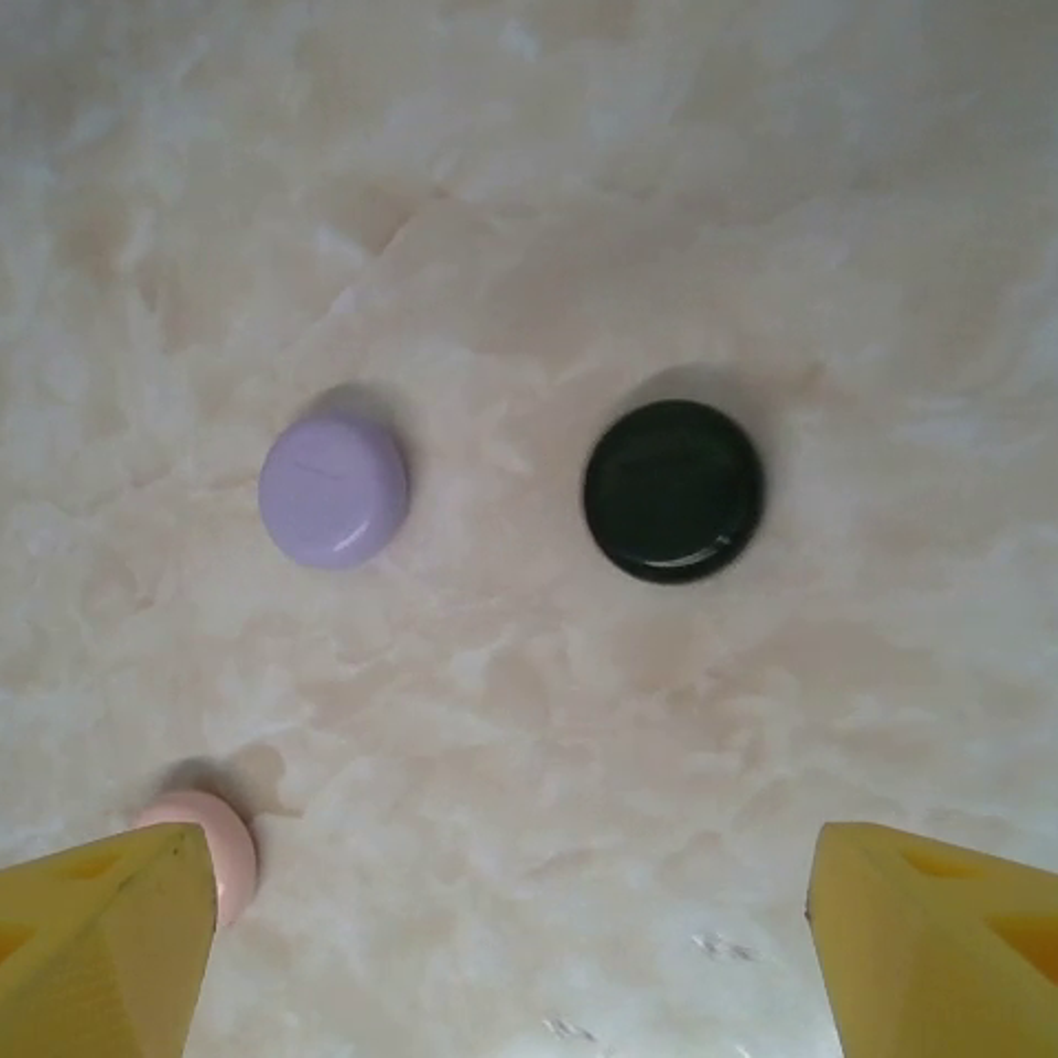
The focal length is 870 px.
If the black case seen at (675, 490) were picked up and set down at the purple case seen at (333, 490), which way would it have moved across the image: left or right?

left

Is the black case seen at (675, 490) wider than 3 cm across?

yes

